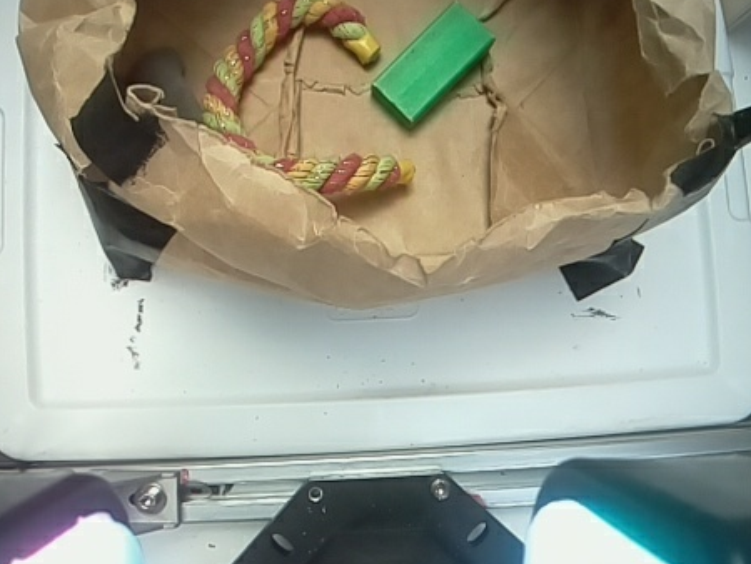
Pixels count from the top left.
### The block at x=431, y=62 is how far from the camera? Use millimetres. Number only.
271

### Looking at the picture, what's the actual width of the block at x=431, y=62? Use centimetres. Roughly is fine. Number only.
3

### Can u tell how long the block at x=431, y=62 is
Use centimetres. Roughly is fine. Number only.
6

